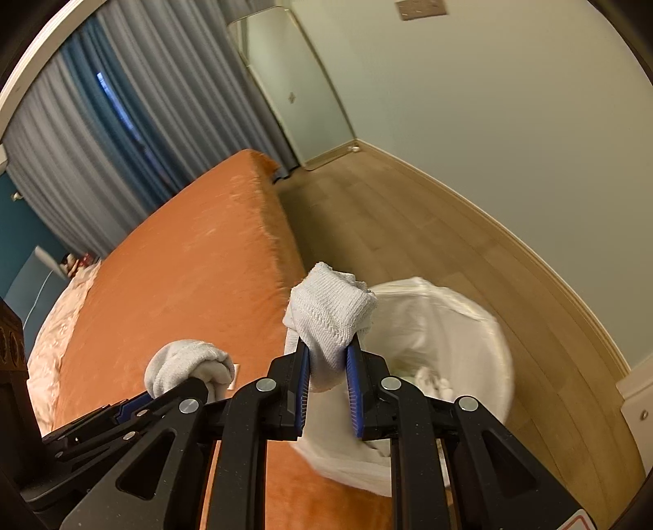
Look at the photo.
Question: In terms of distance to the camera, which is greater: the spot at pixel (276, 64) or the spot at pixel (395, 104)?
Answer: My answer is the spot at pixel (276, 64).

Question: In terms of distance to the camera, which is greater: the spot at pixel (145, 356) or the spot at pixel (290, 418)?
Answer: My answer is the spot at pixel (145, 356).

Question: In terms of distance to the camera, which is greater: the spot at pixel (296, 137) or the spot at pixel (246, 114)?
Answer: My answer is the spot at pixel (296, 137).

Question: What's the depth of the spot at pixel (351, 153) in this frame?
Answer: It's about 1.86 m away.

